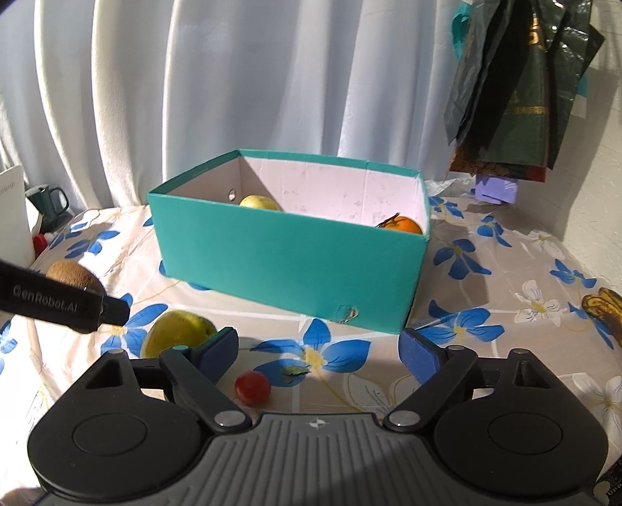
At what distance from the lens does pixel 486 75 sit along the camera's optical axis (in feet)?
0.944

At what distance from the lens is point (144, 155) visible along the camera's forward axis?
475 mm

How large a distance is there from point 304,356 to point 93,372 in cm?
20.2

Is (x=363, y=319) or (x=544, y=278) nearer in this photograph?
(x=363, y=319)

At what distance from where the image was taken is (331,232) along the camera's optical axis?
234 millimetres

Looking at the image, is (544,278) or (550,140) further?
(544,278)

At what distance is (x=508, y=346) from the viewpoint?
0.249 meters

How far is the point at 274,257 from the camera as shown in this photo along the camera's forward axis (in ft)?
0.873

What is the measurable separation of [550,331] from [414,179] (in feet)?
0.898

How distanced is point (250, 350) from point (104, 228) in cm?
39.9

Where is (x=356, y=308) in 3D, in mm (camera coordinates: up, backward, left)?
(-50, -267, -42)

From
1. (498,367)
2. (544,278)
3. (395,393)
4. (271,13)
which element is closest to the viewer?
(498,367)

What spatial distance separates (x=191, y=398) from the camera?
0.203 ft

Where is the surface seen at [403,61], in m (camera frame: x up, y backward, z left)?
(0.367, -0.460, -0.174)

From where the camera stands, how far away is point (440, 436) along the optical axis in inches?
1.82

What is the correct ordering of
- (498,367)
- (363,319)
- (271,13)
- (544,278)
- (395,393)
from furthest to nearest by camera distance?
(271,13), (544,278), (363,319), (395,393), (498,367)

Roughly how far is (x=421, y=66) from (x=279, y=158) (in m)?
0.350

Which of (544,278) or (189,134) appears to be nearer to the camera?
(544,278)

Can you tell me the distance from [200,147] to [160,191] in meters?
0.235

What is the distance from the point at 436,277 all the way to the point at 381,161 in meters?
0.327

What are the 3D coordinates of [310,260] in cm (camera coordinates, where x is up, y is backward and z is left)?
(-0.7, -25.5, 0.1)

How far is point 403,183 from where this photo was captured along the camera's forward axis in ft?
1.300

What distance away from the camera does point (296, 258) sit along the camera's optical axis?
0.259 meters
